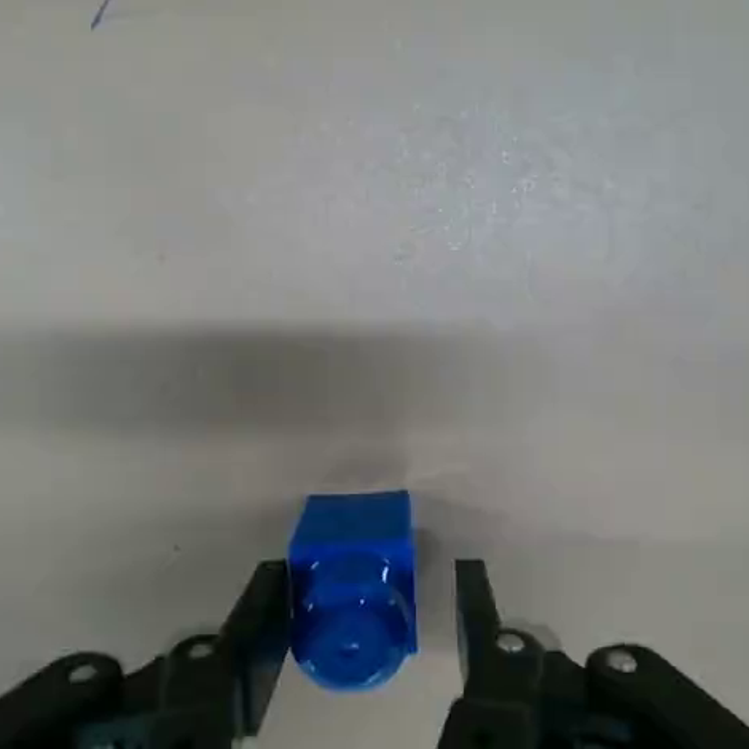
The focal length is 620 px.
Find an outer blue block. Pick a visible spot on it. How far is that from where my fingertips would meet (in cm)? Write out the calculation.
Where the fingertips would meet: pixel (376, 585), depth: about 15.6 cm
Outer blue block: pixel (352, 549), depth: about 14.6 cm
Forward = object depth - fingertip depth = 14.6 - 15.6 = -1.0 cm
Right of the fingertips: about -0.5 cm
Down from the fingertips: about -1.2 cm
Distance = sqrt(forward^2 + right^2 + down^2) = sqrt((-1.0)^2 + (-0.5)^2 + (-1.2)^2) = 1.6 cm
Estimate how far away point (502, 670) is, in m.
0.099
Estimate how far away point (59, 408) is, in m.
0.177
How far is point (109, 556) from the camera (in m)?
0.183
